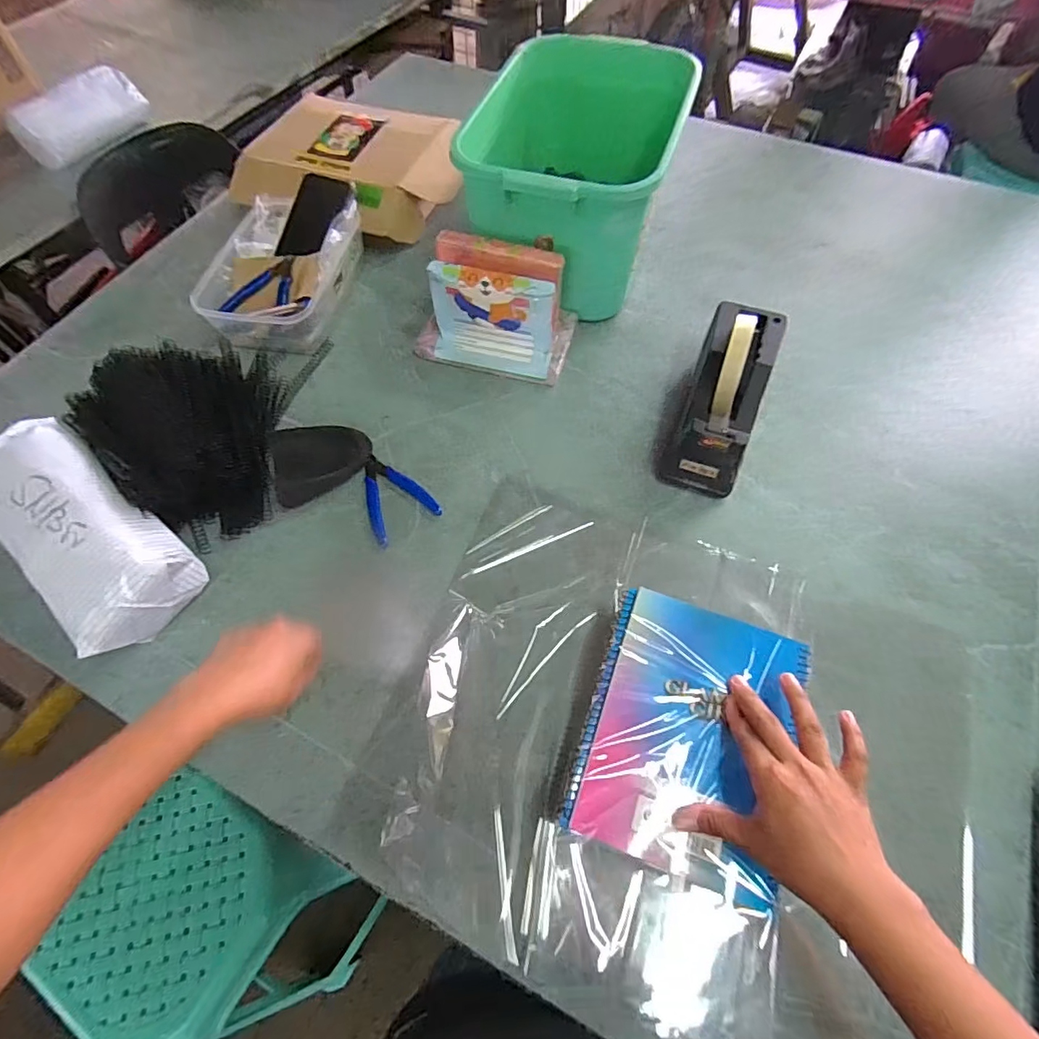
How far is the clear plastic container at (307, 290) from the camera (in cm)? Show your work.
Endpoints: (200, 277), (352, 276)
Physical span ≈ 20.8 cm
Span in pixels = √((352 - 200)² + (277 - 276)²) = 152 px
Focal length ≈ 520 px
Distance from the camera = focal length × physical span / span in pixels = 520 × 20.8 / 152 = 71.2 cm
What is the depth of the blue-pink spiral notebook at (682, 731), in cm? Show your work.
Endpoints: (736, 620), (663, 872)
Physical span ≈ 21.0 cm
Span in pixels = √((736 - 663)² + (872 - 620)²) = 262 px
Distance from the camera = focal length × physical span / span in pixels = 520 × 21.0 / 262 = 41.7 cm
